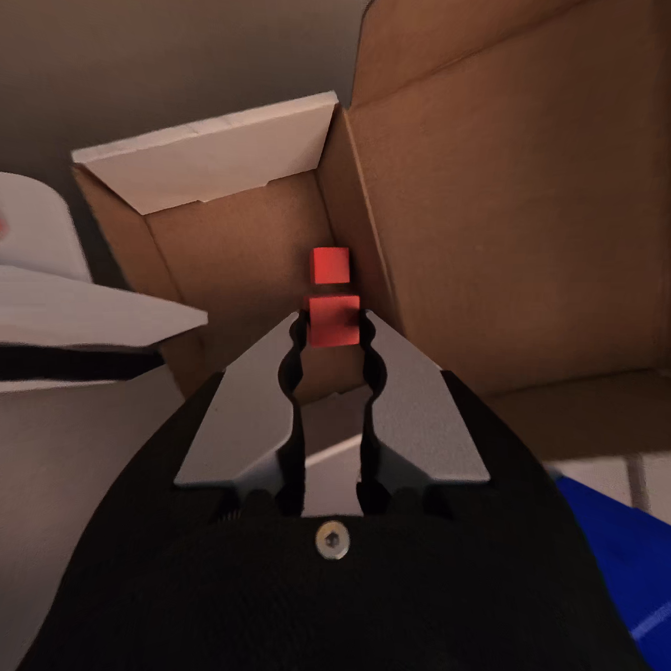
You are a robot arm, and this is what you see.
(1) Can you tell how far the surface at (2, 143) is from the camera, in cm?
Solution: 13.8 centimetres.
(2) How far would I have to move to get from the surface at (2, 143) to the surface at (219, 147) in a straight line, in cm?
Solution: 11.1 centimetres.
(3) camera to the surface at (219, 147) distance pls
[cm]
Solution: 12.1 centimetres.
